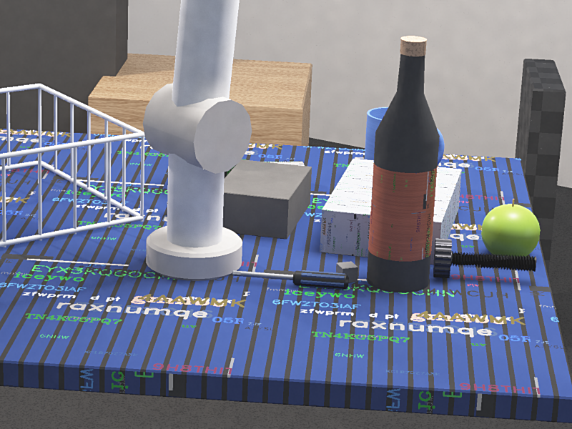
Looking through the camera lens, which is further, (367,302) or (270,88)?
(270,88)

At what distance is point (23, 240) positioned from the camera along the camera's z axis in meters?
2.12

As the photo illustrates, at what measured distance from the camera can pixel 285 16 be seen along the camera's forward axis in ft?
18.04

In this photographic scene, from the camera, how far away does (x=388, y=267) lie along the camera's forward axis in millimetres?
2004

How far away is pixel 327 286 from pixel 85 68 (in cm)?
197.4

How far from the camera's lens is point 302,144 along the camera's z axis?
12.302 feet

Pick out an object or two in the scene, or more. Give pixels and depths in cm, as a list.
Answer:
- bolt (472, 259): 205.2 cm
- bottle (404, 181): 196.6 cm

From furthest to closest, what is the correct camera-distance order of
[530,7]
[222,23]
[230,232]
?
1. [530,7]
2. [230,232]
3. [222,23]

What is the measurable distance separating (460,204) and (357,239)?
0.28 metres

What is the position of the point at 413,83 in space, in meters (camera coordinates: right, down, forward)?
(0.148, -0.152, 1.951)

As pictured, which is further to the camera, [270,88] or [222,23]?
[270,88]

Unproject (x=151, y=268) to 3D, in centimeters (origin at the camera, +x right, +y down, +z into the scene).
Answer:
(-16.3, 6.5, 204.0)

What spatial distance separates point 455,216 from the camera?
2274 millimetres

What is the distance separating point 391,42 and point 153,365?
365.2 cm

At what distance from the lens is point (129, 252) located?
82.90 inches

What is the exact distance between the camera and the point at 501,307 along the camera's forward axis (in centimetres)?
197.8

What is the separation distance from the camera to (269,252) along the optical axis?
2.12 m

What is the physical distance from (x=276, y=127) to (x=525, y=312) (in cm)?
178.2
